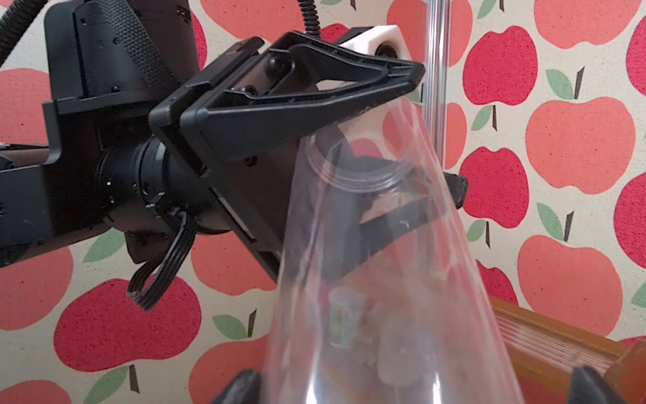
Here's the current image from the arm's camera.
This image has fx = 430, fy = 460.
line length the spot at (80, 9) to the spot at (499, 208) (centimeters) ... 67.8
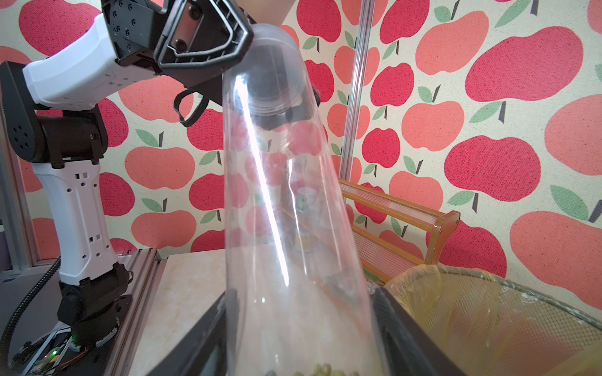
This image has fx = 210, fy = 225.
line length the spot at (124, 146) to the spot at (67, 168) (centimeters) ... 35.6
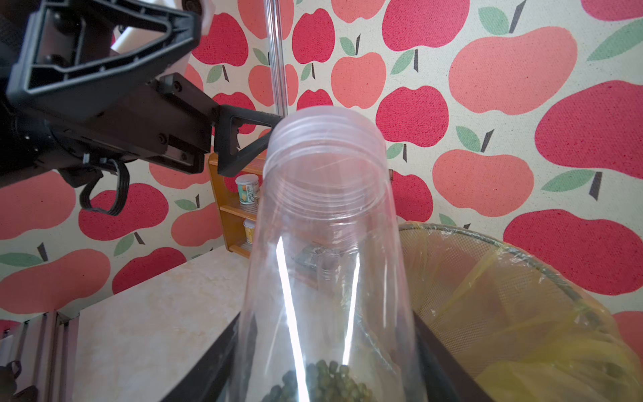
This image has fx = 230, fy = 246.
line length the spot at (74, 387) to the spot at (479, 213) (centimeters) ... 88.6
